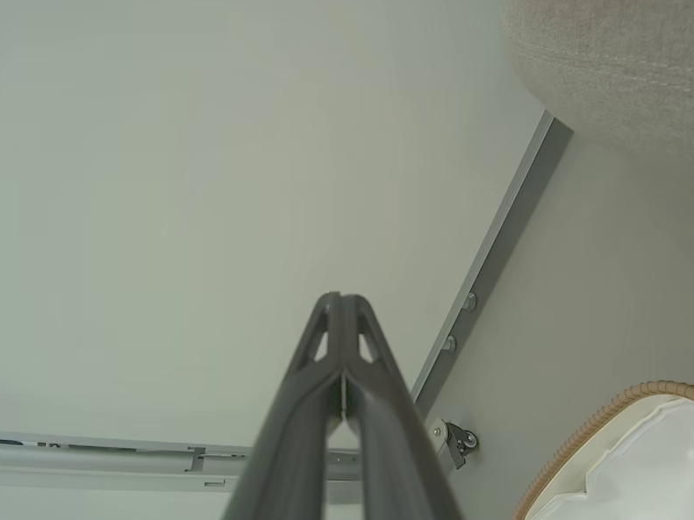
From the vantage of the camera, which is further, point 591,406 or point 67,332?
point 67,332

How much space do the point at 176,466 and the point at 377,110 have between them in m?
0.736

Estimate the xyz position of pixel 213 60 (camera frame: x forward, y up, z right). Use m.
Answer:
(0.551, 0.258, -0.172)

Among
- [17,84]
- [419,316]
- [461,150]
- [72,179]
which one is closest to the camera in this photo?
[17,84]

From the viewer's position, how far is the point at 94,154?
1.879 feet

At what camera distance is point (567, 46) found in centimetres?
25.9

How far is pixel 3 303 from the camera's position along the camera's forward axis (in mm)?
640

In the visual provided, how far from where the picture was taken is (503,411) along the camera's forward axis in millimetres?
737

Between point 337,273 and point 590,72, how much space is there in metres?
0.522

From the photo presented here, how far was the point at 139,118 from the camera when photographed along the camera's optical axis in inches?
22.25

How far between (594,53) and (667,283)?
39.0 cm

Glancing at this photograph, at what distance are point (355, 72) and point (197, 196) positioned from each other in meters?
0.285

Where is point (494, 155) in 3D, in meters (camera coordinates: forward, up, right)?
(0.678, 0.161, 0.228)

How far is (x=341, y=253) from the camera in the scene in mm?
715

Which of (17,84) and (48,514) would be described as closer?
(17,84)

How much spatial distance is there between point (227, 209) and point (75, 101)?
239 mm

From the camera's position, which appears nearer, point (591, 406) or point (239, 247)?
point (591, 406)

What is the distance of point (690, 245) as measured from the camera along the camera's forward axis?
1.613ft

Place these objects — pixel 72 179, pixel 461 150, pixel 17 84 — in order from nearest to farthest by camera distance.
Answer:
pixel 17 84 → pixel 72 179 → pixel 461 150

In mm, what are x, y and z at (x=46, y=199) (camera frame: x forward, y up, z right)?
(583, 86, -423)

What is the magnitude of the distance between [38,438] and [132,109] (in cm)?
66.4

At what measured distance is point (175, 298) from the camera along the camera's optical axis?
0.698m

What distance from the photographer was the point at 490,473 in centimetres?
74.0
